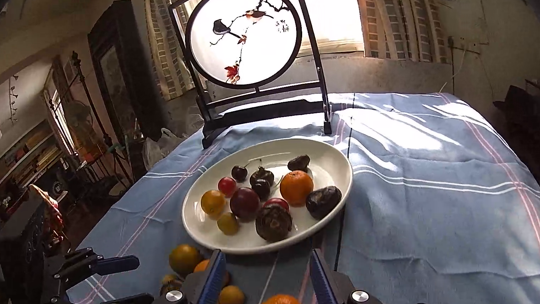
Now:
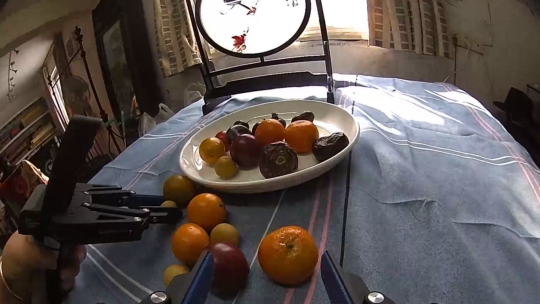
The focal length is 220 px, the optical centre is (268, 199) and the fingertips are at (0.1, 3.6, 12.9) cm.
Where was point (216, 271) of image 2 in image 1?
out of view
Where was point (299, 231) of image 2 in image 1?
[290, 302]
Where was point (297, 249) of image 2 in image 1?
out of view
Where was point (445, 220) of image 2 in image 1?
[429, 277]
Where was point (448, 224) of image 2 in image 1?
[433, 281]
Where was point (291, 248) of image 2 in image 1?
out of view
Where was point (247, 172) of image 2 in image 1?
[247, 225]
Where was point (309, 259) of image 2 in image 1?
out of view
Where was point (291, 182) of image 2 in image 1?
[285, 245]
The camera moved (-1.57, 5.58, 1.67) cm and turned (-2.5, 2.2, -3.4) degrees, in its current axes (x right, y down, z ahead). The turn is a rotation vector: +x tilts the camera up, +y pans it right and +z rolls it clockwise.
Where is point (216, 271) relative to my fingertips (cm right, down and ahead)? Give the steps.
Match in image 1: out of view, so can't triangulate
Depth ≈ 14.2 cm
Right of the camera ≈ -3.6 cm
Down from the camera ≈ 4.9 cm
From the fingertips = (right, down, depth) − fingertips = (-3.6, 4.9, 14.2) − (0.1, 3.6, 12.9) = (-3.7, 1.3, 1.3) cm
Is that point where the fingertips would close? maybe
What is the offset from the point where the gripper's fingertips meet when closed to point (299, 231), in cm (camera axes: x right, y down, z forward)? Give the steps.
Match in image 1: (290, 302)
Lens distortion: too large to triangulate
Depth ≈ 15.3 cm
Right of the camera = (x − centre x) × depth ÷ focal length = (299 − 268) × 15.3 ÷ 220 = 2.2 cm
Down from the camera = (y − centre y) × depth ÷ focal length = (231 − 199) × 15.3 ÷ 220 = 2.2 cm
From the fingertips = (right, down, depth) − fingertips = (2.2, 2.2, 15.3) − (0.1, 3.6, 12.9) = (2.1, -1.4, 2.4) cm
Is that point where the fingertips would close? no
